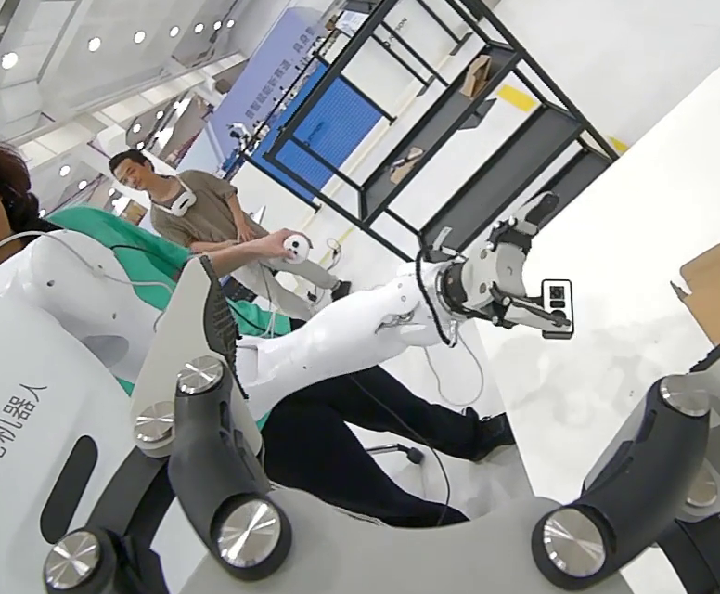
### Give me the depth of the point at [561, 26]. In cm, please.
244 cm

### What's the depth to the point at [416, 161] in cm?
141 cm

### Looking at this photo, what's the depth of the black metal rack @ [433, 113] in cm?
152 cm

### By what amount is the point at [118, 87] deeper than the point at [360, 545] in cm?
526 cm

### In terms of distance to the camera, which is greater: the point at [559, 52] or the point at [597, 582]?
the point at [559, 52]

